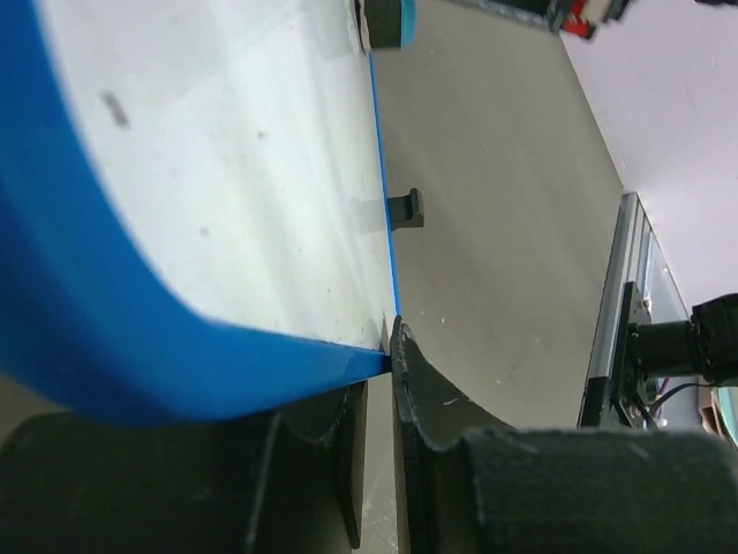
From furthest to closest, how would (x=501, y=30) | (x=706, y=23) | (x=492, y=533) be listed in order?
1. (x=706, y=23)
2. (x=501, y=30)
3. (x=492, y=533)

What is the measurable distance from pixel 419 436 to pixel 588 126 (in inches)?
26.31

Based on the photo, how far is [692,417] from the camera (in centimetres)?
65.9

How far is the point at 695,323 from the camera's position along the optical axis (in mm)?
485

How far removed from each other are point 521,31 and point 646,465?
22.26 inches

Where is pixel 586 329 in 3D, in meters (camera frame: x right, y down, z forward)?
(0.221, 0.054, 0.468)

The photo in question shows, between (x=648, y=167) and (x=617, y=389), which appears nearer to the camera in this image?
(x=617, y=389)

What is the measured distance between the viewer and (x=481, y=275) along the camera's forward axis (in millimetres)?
330

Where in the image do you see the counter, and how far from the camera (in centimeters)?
(496, 196), 37.2 centimeters

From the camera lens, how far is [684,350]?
0.480 metres

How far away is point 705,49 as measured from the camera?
1.841 feet

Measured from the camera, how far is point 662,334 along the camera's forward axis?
1.642ft

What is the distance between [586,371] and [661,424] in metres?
0.190

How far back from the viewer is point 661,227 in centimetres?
73.6

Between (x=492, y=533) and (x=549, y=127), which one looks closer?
(x=492, y=533)

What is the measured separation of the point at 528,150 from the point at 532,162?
12 mm

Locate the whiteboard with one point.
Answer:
[231,173]

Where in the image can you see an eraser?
(386, 22)

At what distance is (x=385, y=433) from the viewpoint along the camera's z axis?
0.756 feet

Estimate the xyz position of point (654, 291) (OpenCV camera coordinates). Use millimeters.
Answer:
(421, 21, 672)
